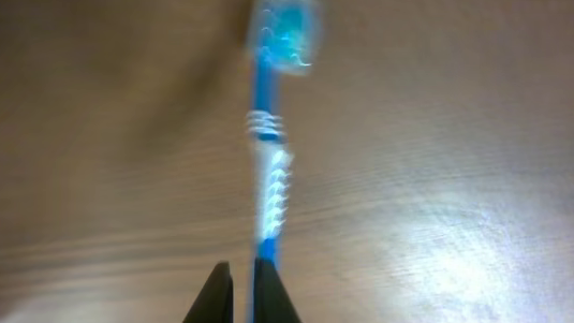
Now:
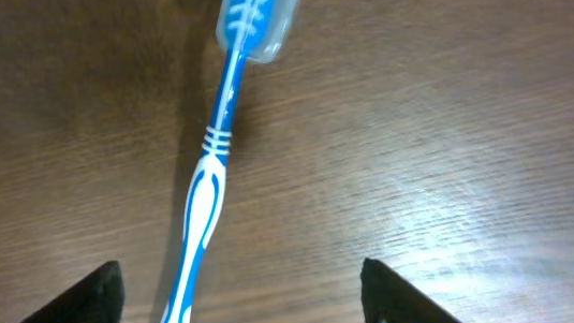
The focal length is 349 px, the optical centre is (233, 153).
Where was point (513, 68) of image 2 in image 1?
[416, 43]
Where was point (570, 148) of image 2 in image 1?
[467, 109]
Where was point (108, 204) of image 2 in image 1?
[110, 148]
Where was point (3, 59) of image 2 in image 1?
[37, 36]
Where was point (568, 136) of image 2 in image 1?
[464, 99]
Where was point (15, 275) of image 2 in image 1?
[40, 204]
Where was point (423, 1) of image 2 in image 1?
out of view
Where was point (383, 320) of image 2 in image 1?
on the gripper
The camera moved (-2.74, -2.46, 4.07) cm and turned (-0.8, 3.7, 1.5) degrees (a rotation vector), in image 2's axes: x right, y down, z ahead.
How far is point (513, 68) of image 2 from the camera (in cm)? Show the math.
In image 1: (416, 43)
Lens distortion: small
Without the rotation = (416, 43) rotated by (0.8, -3.7, -1.5) degrees = (386, 37)
Shift in x = 386 - 513 = -127 px
Pixels from centre = 386 - 233 = 153 px
Depth = (focal length × move right - pixels from centre × move ahead) / shift = (349 × (-2.74) - 153 × 4.07) / (-127) = (-956.26 - 622.71) / (-127) = -1578.97 / (-127) = 12.4 cm
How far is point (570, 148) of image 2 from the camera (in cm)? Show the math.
In image 1: (467, 109)
Lens distortion: small
Without the rotation = (467, 109) rotated by (0.8, -3.7, -1.5) degrees = (435, 100)
Shift in x = 435 - 570 = -135 px
Pixels from centre = 435 - 233 = 202 px
Depth = (focal length × move right - pixels from centre × move ahead) / shift = (349 × (-2.74) - 202 × 4.07) / (-135) = (-956.26 - 822.14) / (-135) = -1778.4 / (-135) = 13.2 cm
